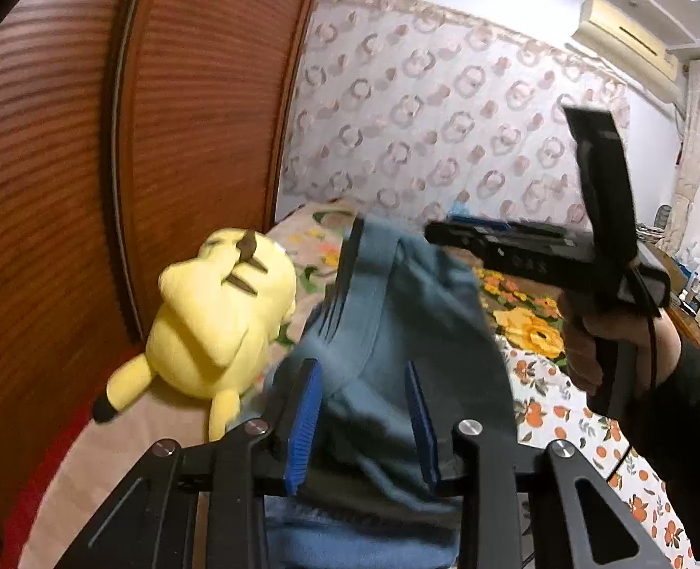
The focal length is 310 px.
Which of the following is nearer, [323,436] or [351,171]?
[323,436]

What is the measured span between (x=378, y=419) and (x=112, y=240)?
64.2 centimetres

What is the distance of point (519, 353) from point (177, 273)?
74.6 centimetres

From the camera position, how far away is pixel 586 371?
6.29 inches

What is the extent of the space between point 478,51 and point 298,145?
4.415 feet

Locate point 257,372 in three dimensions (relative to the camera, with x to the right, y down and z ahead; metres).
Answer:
(-0.169, 0.159, 0.541)

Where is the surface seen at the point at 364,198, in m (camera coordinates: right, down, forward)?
(0.090, -0.572, 2.038)

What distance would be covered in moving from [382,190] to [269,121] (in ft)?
3.787

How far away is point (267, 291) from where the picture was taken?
1.954ft

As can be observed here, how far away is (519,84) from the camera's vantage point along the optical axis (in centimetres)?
141.0

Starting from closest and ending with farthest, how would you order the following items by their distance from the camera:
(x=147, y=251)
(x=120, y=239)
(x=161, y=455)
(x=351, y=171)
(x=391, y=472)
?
1. (x=161, y=455)
2. (x=391, y=472)
3. (x=120, y=239)
4. (x=147, y=251)
5. (x=351, y=171)

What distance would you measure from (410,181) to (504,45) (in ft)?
3.689

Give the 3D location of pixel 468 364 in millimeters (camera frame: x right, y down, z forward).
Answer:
(76, 51, 187)

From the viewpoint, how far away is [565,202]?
5.413 ft

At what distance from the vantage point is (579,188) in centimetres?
157.5

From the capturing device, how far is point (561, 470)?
5.6cm

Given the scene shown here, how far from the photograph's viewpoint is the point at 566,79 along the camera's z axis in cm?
127.8

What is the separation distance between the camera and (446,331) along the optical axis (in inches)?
7.90

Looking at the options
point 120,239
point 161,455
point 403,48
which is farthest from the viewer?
point 403,48

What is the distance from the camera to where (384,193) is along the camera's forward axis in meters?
1.986

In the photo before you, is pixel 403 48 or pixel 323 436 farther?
pixel 403 48

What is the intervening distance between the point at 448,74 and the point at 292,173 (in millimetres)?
1241
